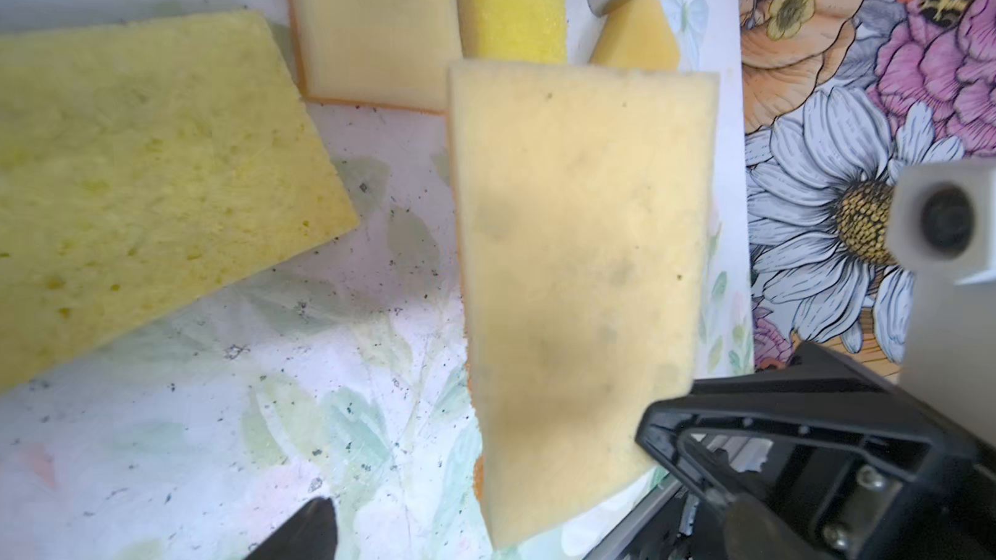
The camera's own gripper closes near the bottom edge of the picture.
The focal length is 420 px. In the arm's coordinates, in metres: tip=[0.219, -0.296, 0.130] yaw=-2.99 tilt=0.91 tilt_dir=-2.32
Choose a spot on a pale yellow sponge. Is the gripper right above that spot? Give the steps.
Pale yellow sponge: pixel (146, 177)
Spot straight below the gripper: (329, 424)
Gap right in the image: about -0.060 m
Gap up in the image: about 0.083 m
Image right, in the arm's axes = (cos(yaw), sin(yaw)) = (cos(-2.99), sin(-2.99)) = (-0.989, -0.151)
Image up, in the arm's axes = (-sin(yaw), cos(yaw)) = (0.151, -0.989)
Move = gap right * image right + gap up * image up = -0.060 * (-0.989, -0.151) + 0.083 * (0.151, -0.989) = (0.072, -0.073) m
Target = tip + move = (0.219, -0.296) + (0.072, -0.073) = (0.291, -0.369) m
Distance to move = sqrt(0.072^2 + (-0.073)^2) = 0.103 m
Lined up (within 0.02 m)? 0.103 >= 0.02, so no
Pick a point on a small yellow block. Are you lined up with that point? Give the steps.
Small yellow block: pixel (636, 43)
Spot straight below the gripper: (329, 424)
Gap right in the image: about 0.197 m
Gap up in the image: about 0.226 m
Image right, in the arm's axes = (cos(yaw), sin(yaw)) = (cos(-2.99), sin(-2.99)) = (-0.989, -0.151)
Image up, in the arm's axes = (-sin(yaw), cos(yaw)) = (0.151, -0.989)
Move = gap right * image right + gap up * image up = 0.197 * (-0.989, -0.151) + 0.226 * (0.151, -0.989) = (-0.161, -0.253) m
Target = tip + move = (0.219, -0.296) + (-0.161, -0.253) = (0.058, -0.549) m
Distance to move = sqrt((-0.161)^2 + (-0.253)^2) = 0.300 m
Lined up (within 0.02 m)? 0.300 >= 0.02, so no
